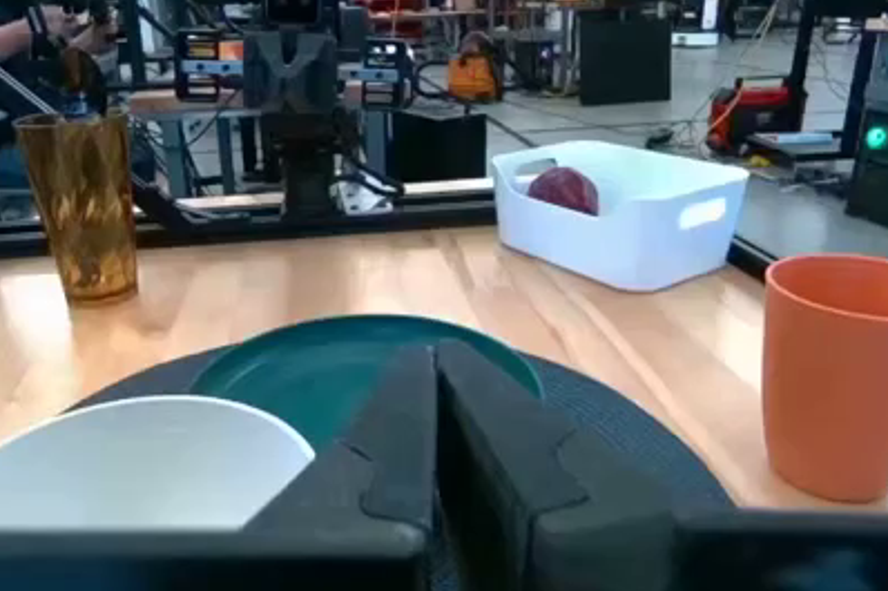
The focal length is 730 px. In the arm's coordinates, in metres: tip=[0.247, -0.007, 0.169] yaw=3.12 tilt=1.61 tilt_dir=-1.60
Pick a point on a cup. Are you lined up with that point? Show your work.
Cup: at (833, 340)
Going straight down, the gripper lands: below the image
Offset right in the image ≈ 0.194 m
Offset up in the image ≈ 0.186 m
Image right, in the arm's axes = (cos(yaw), sin(yaw)) = (cos(3.12), sin(3.12)) = (-1.000, 0.022)
Image up, in the arm's axes = (-sin(yaw), cos(yaw)) = (-0.022, -1.000)
Move = offset right × image right + offset up × image up = 0.194 × (-1.000, 0.022) + 0.186 × (-0.022, -1.000) = (-0.198, -0.182) m
Goal = tip + move = (0.247, -0.007) + (-0.198, -0.182) = (0.049, -0.189) m
Distance to move = √((-0.198)² + (-0.182)²) = 0.269 m
Lined up (within 0.02 m)? 0.269 ≥ 0.02, so no
